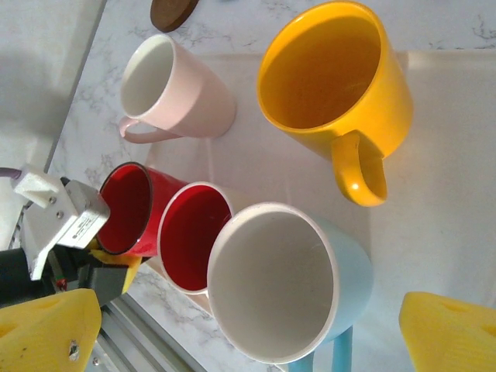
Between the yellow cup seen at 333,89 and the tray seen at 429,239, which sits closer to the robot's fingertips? tray
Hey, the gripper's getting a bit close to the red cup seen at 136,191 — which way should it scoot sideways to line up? left
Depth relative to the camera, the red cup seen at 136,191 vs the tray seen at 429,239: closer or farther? farther
